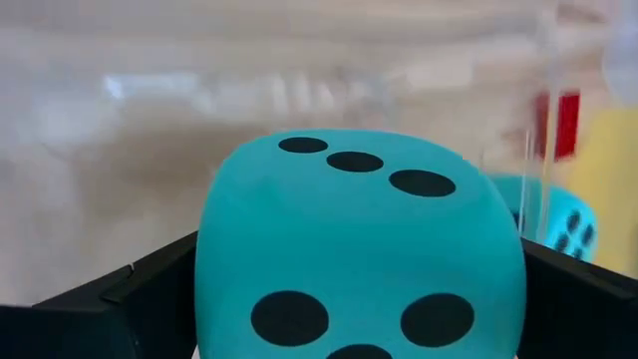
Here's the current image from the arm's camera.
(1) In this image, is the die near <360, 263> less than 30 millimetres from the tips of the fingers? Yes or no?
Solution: no
